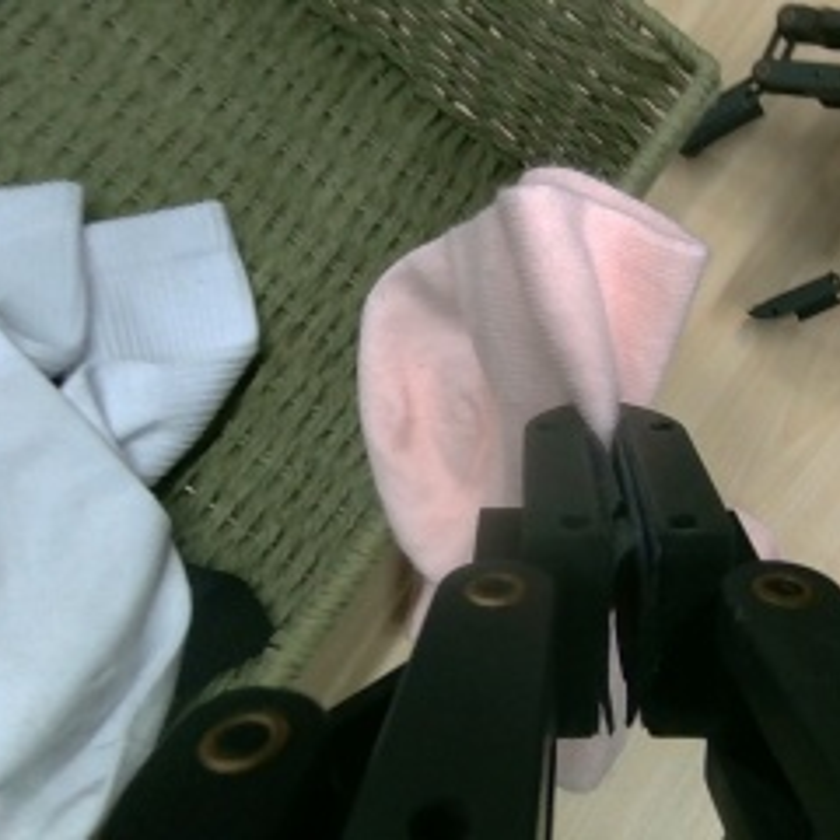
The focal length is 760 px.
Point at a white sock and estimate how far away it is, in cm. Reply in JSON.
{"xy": [173, 337], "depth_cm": 27.7}
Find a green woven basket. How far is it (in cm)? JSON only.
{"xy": [348, 113], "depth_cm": 31.4}
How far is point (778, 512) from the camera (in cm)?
33.4
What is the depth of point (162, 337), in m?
0.276
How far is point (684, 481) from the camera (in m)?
0.090
